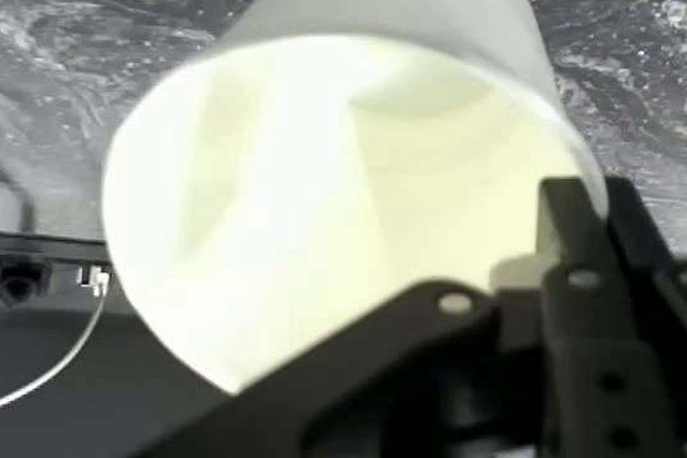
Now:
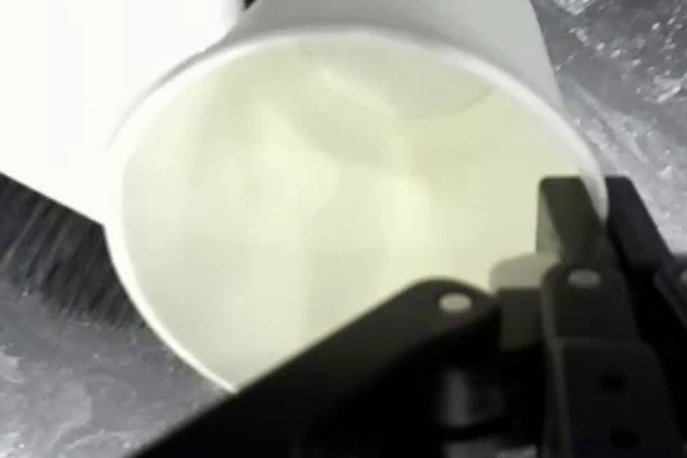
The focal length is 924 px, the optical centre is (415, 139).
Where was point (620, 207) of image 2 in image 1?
on the gripper
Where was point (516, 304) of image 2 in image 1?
on the gripper
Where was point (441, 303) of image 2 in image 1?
on the gripper
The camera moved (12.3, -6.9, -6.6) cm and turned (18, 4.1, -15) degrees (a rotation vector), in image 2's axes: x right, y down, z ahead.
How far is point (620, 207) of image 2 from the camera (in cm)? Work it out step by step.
Same point in image 1: it moves with the camera, so can't triangulate
Depth ≈ 15.3 cm
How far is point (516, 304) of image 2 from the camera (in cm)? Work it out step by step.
Same point in image 1: it moves with the camera, so can't triangulate
Depth ≈ 12.9 cm
